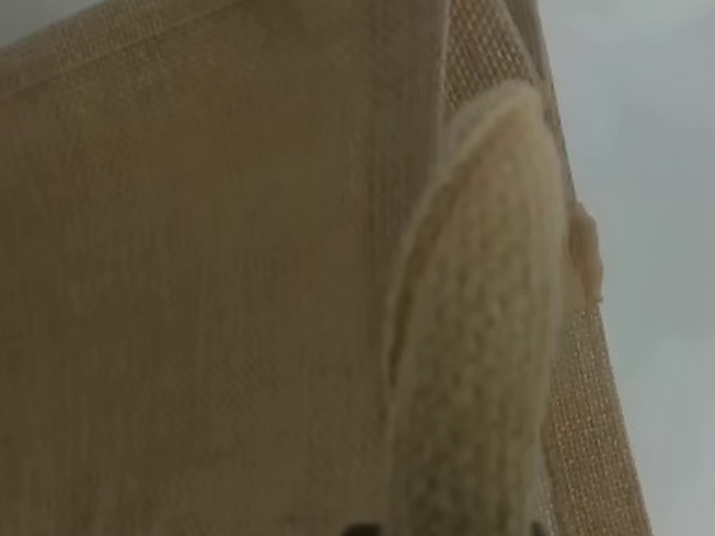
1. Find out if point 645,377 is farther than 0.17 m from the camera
Yep.
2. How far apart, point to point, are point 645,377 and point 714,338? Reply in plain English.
They're about 0.022 m apart.
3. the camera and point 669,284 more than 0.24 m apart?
Yep.
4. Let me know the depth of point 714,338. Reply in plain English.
0.317 m.
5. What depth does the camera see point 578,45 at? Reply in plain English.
That's 0.333 m.
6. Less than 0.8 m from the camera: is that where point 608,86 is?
Yep.
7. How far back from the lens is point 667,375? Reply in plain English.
0.314 m from the camera.
